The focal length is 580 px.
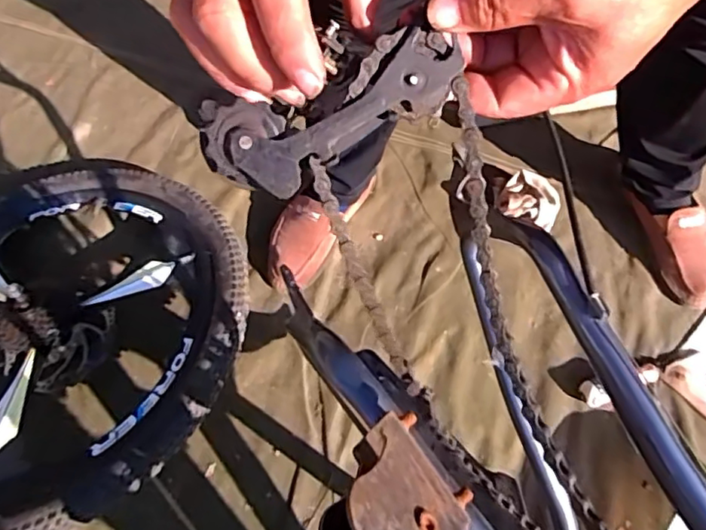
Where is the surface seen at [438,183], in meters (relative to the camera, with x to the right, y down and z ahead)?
(0.144, -0.141, 0.952)

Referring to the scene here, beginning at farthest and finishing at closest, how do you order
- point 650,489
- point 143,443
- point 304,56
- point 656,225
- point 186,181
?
point 186,181 > point 656,225 > point 650,489 > point 143,443 > point 304,56

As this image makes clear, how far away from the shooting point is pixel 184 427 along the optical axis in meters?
0.717

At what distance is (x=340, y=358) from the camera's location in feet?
1.085

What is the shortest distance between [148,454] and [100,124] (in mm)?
630

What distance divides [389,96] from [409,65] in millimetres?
17

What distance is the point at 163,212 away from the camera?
2.971ft

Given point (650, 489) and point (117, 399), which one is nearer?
point (650, 489)

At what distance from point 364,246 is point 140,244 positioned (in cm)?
35.8

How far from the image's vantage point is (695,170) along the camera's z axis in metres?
0.790

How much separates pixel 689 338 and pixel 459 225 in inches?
23.88

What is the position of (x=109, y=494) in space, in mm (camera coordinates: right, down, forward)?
(-261, 240, 685)

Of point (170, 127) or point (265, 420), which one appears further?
point (170, 127)

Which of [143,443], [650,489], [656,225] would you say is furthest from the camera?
[656,225]

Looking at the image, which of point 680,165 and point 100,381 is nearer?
point 680,165

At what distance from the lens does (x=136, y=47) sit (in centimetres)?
111.3

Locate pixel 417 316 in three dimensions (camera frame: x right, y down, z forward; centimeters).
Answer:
(9.9, 6.9, 88.4)

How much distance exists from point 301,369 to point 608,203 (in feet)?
1.907

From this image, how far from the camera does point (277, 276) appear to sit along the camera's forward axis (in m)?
0.906

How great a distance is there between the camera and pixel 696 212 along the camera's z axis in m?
0.864

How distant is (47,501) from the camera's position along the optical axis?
67.6 centimetres

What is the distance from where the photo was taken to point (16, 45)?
1.119 meters

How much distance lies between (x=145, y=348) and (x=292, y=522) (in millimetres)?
320
